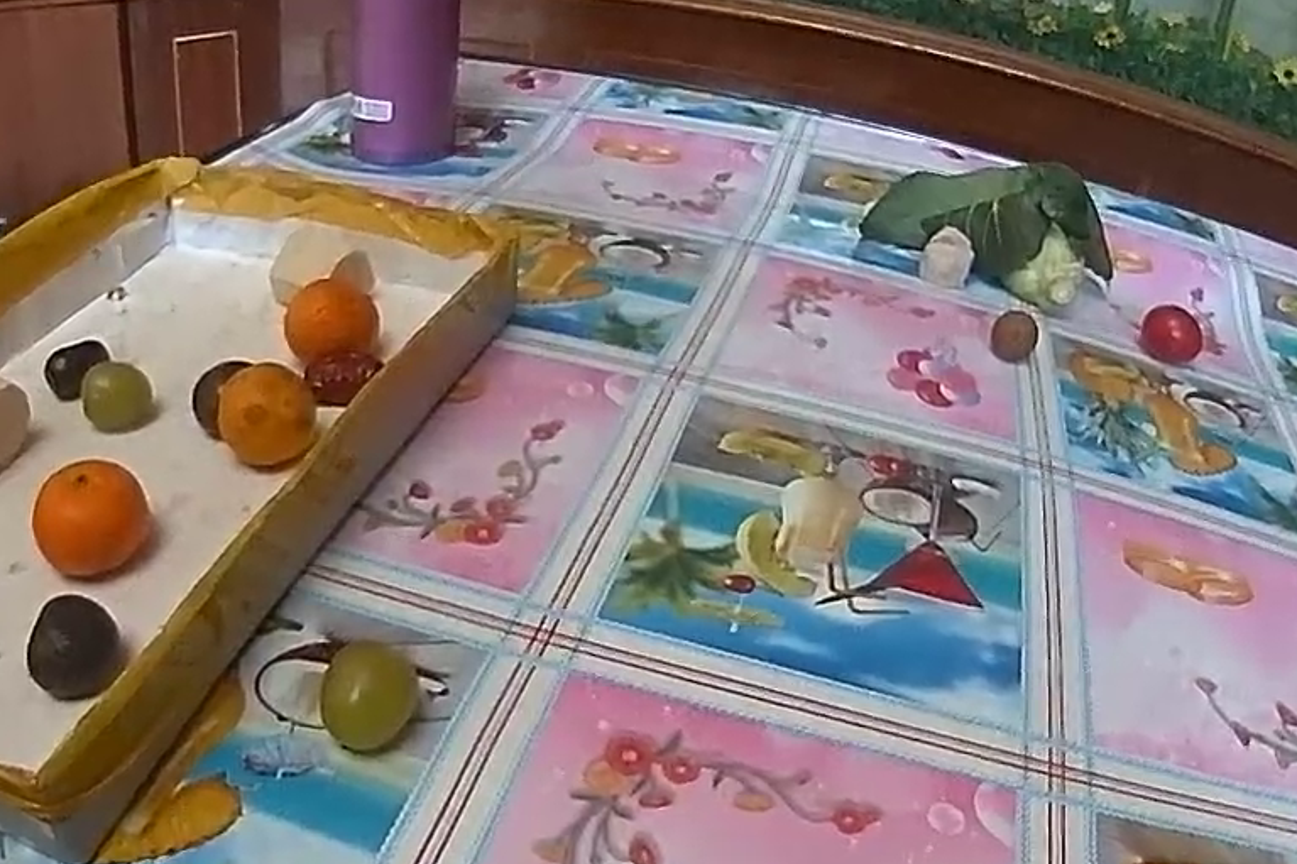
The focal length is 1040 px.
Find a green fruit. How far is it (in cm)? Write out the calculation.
Location: (369, 695)
Opposite edges: (370, 641), (370, 753)
Size in pixels = 753 − 641 = 112 px
Actual size ≈ 2.6 cm
Depth = focal length × actual size / size in pixels = 1040 × 2.6 / 112 = 24.1 cm
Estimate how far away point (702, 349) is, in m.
0.41
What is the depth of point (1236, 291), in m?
0.54
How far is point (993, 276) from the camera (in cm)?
51.0
